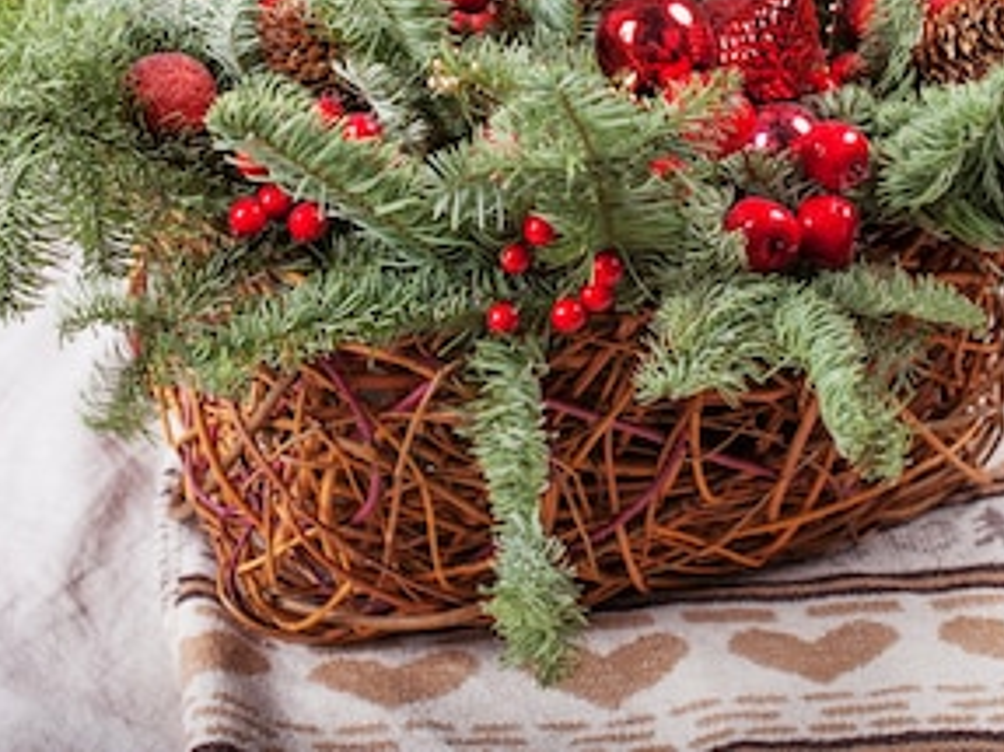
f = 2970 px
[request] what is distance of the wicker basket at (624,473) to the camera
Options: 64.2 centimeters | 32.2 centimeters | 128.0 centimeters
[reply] 128.0 centimeters
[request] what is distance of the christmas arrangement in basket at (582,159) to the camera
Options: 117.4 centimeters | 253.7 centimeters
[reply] 117.4 centimeters
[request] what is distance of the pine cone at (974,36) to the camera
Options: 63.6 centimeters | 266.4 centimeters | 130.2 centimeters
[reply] 130.2 centimeters
